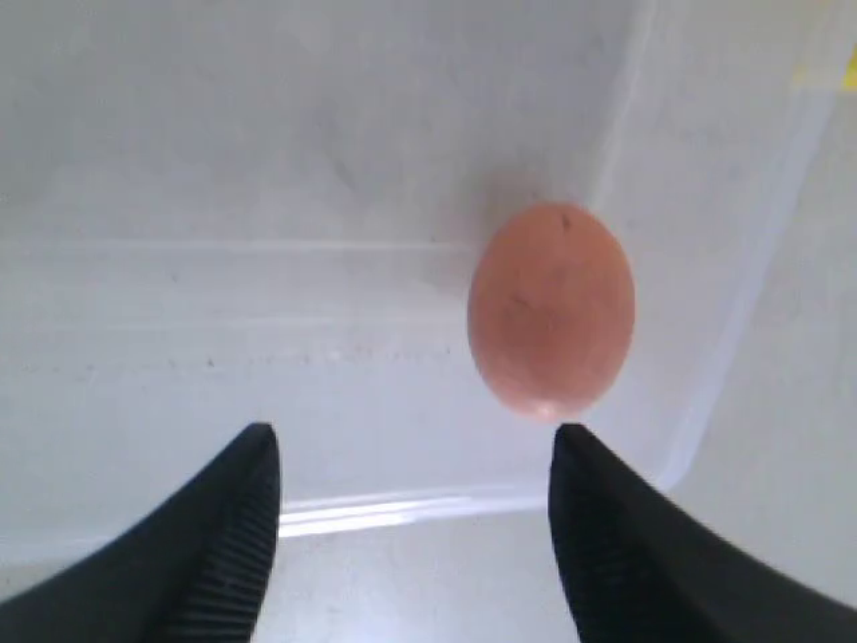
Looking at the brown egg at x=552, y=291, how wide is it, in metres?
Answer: About 0.041 metres.
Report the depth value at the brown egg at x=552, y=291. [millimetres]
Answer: About 156 millimetres.
